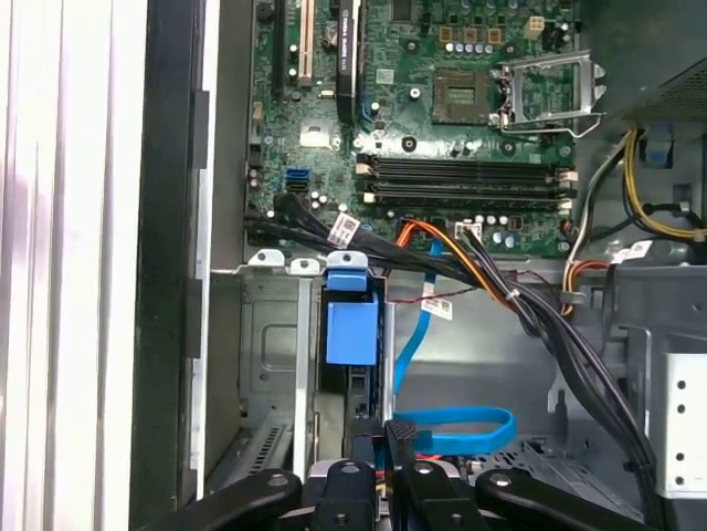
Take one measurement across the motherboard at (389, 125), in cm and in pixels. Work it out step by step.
Physical span ~ 23.4 cm
Endpoints: (250, 122), (565, 129)
Span in the image = sqrt((565 - 250)**2 + (129 - 122)**2) = 315 px
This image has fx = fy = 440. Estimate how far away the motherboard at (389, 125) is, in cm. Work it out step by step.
Distance from the camera = focal length * physical span / span in the image = 440 * 23.4 / 315 = 32.7 cm
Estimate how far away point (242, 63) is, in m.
0.30
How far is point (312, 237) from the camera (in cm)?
27.0
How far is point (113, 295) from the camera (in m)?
0.34
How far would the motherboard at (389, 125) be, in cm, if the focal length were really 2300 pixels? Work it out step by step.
Distance from the camera = focal length * physical span / span in the image = 2300 * 23.4 / 315 = 170.9 cm
